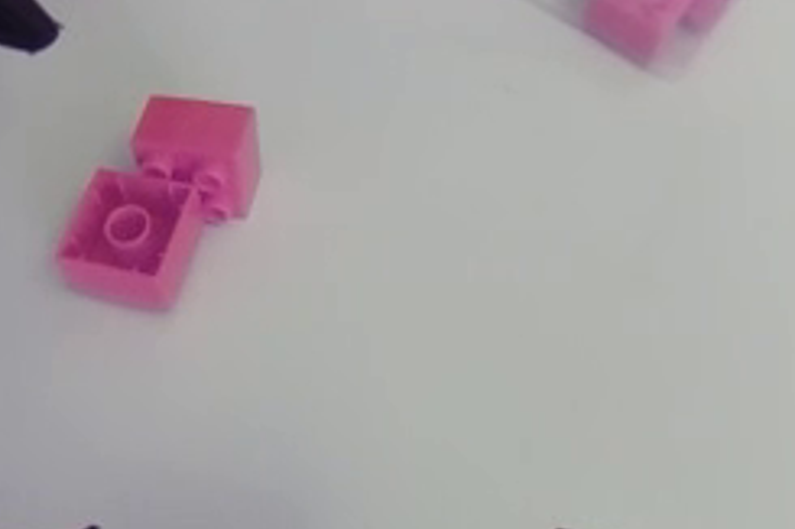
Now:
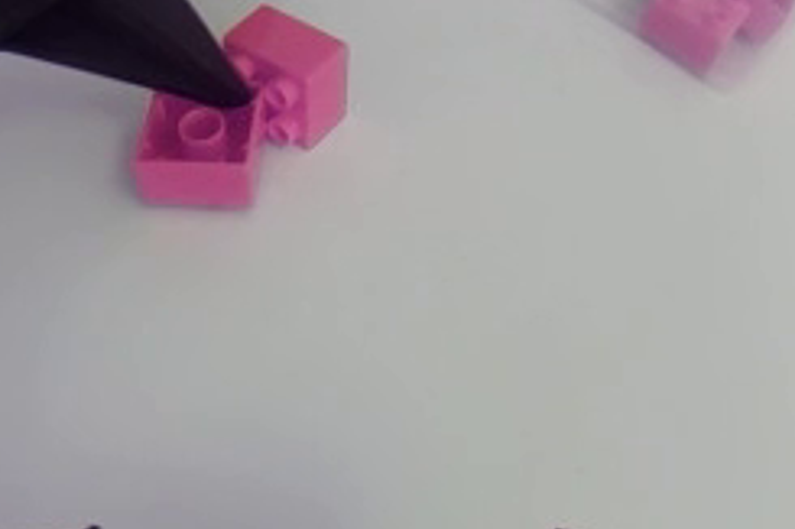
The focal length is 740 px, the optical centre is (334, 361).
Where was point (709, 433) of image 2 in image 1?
[648, 405]
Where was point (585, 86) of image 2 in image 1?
[529, 80]
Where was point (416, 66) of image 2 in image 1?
[366, 68]
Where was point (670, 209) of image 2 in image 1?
[610, 194]
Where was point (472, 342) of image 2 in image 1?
[416, 324]
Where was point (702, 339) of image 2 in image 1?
[641, 316]
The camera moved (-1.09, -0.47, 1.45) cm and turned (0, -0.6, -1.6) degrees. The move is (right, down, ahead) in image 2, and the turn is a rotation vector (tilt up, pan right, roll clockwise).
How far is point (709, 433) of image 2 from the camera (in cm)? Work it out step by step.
Match in image 1: (648, 405)
Lens distortion: too large to triangulate
Depth ≈ 18.6 cm
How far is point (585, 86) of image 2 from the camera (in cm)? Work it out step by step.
Match in image 1: (529, 80)
Lens distortion: too large to triangulate
Depth ≈ 23.3 cm
